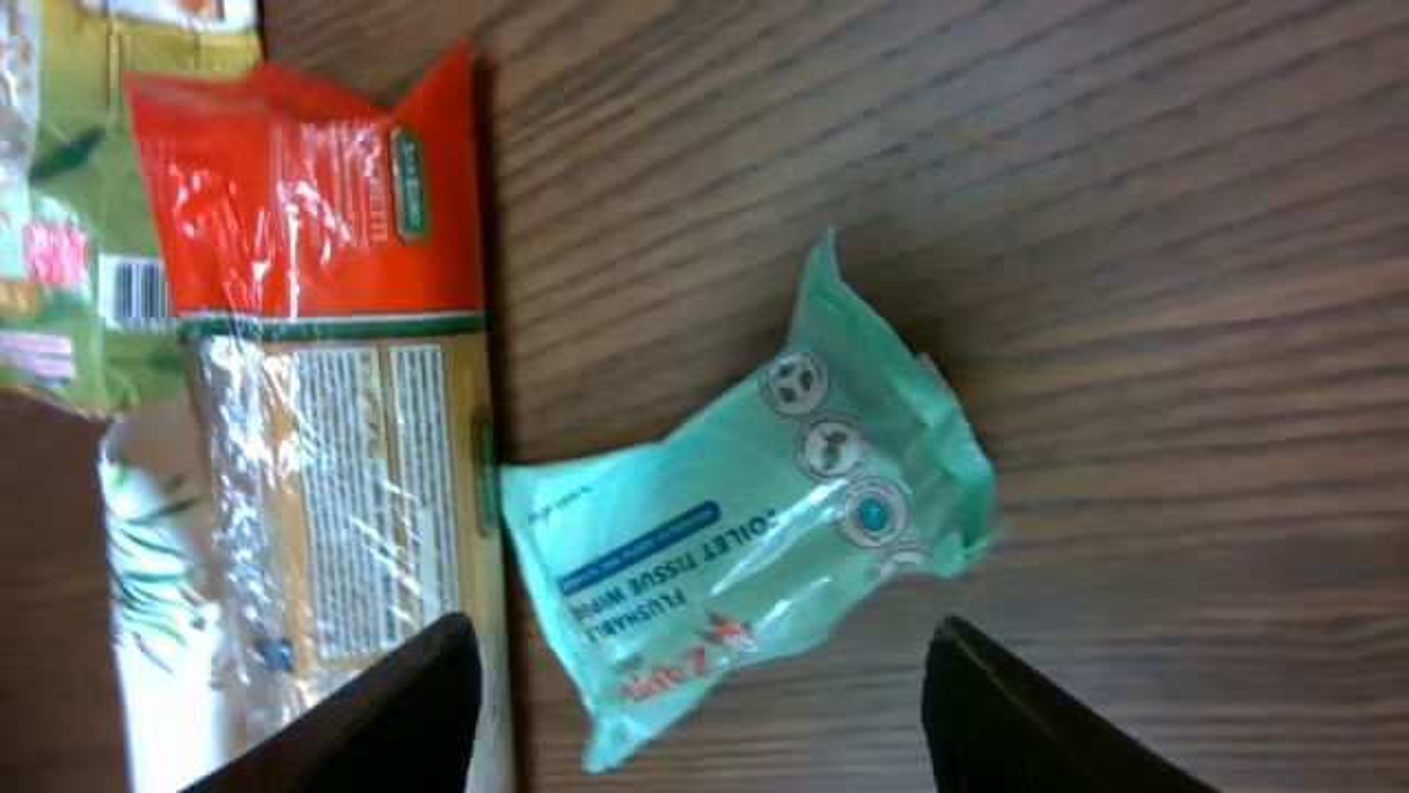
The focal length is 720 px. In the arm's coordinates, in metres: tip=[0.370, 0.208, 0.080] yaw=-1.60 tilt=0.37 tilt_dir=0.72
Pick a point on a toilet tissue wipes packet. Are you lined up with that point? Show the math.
Toilet tissue wipes packet: pixel (738, 540)
Where the gripper would land: (765, 523)
Error right in the picture ≈ -0.006 m
Error up in the picture ≈ -0.004 m
Picture right, in the arm's axes = (cos(yaw), sin(yaw)) = (cos(-1.60), sin(-1.60)) = (-0.029, -1.000)
Picture up, in the arm's axes = (-sin(yaw), cos(yaw)) = (1.000, -0.029)
Move = error right * picture right + error up * picture up = -0.006 * (-0.029, -1.000) + (-0.004) * (1.000, -0.029) = (-0.004, 0.006) m
Goal = tip + move = (0.370, 0.208) + (-0.004, 0.006) = (0.366, 0.214) m
Length of the move = sqrt((-0.004)^2 + 0.006^2) = 0.007 m
Lined up (within 0.02 m)? 0.007 < 0.02, so yes
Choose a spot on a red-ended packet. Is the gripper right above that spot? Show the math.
Red-ended packet: pixel (309, 243)
Where the gripper would land: (765, 523)
Error right in the picture ≈ -0.101 m
Error up in the picture ≈ 0.056 m
Picture right, in the arm's axes = (cos(yaw), sin(yaw)) = (cos(-1.60), sin(-1.60)) = (-0.029, -1.000)
Picture up, in the arm's axes = (-sin(yaw), cos(yaw)) = (1.000, -0.029)
Move = error right * picture right + error up * picture up = -0.101 * (-0.029, -1.000) + 0.056 * (1.000, -0.029) = (0.059, 0.099) m
Goal = tip + move = (0.370, 0.208) + (0.059, 0.099) = (0.429, 0.307) m
Length of the move = sqrt(0.059^2 + 0.099^2) = 0.115 m
Lined up (within 0.02 m)? 0.115 >= 0.02, so no
